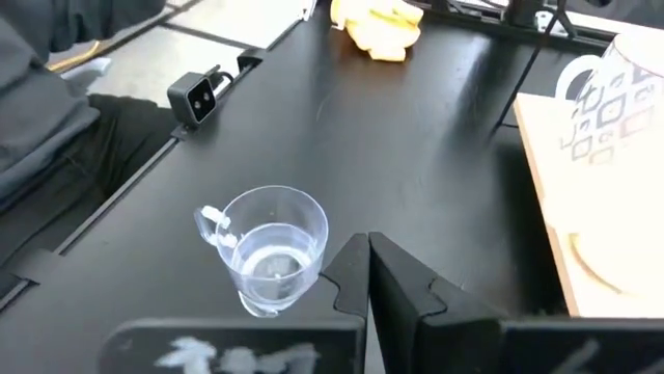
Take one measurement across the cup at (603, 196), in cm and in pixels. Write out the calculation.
Physical size: about 18.3 cm
Opposite edges: (603, 55), (603, 279)
Apparent size = 279 - 55 = 224 px
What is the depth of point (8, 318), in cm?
24.4
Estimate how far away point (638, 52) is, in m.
0.262
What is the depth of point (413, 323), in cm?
6.2
